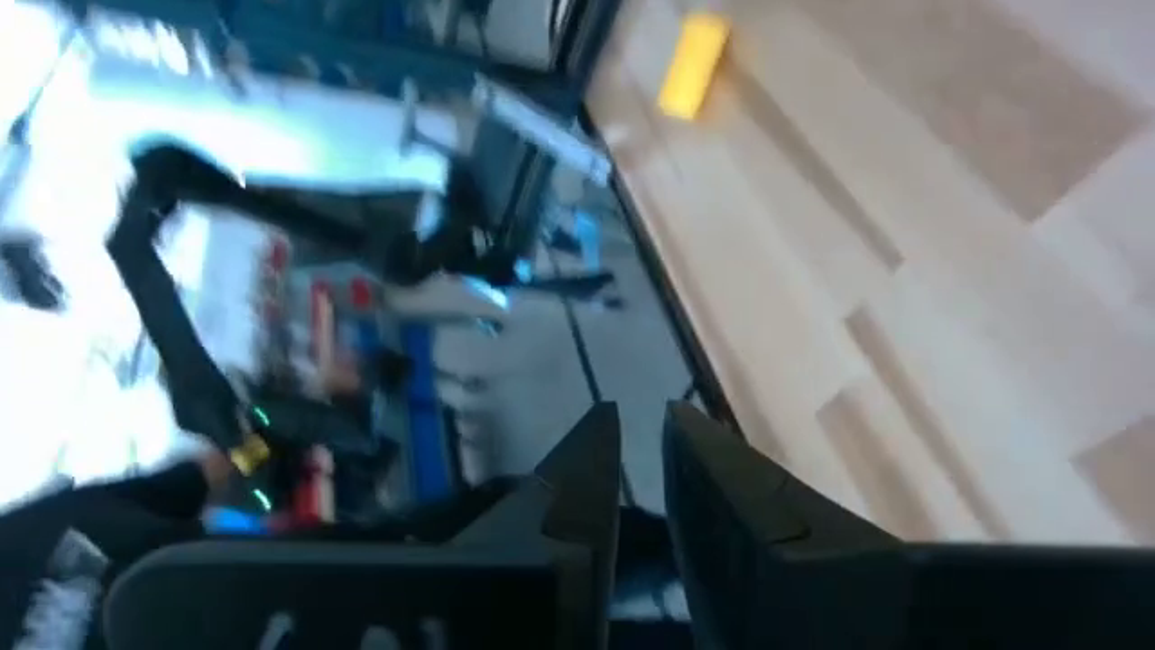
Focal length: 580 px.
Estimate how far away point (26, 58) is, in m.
3.02
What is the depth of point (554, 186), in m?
0.66
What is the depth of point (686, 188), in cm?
41.9
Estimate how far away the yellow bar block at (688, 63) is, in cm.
39.1
